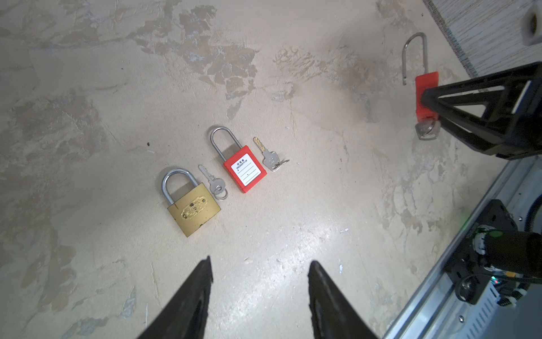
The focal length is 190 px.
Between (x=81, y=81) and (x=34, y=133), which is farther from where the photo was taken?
(x=81, y=81)

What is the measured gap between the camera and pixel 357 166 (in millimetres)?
311

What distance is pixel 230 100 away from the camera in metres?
0.274

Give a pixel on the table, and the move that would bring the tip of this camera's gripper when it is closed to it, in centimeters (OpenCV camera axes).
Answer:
[87,88], offset (-20.8, -13.6, 13.6)

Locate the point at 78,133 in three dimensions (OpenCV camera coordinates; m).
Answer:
(-0.210, -0.032, 0.219)

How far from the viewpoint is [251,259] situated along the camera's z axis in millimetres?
244

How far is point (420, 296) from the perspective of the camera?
0.300m

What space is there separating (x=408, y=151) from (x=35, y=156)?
1.754 ft

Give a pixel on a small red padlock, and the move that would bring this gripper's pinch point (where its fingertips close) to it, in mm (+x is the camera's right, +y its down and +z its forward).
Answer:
(246, 172), offset (-17, -41, 146)

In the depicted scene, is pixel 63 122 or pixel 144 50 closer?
pixel 63 122

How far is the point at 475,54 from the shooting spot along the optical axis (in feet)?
1.494

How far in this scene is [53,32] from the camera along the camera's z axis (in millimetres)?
231

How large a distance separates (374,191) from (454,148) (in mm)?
225

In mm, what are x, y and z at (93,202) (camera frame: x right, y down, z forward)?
(-185, 40, 212)

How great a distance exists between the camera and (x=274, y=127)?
0.933 feet

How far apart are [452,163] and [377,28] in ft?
0.954

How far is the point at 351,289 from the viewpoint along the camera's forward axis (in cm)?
27.2

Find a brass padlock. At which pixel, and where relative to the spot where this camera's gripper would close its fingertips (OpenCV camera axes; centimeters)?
(193,209), offset (-7.6, -0.1, 12.7)

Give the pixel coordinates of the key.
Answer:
(426, 130)

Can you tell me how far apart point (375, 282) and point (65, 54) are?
1.656ft

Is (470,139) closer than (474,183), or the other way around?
(470,139)
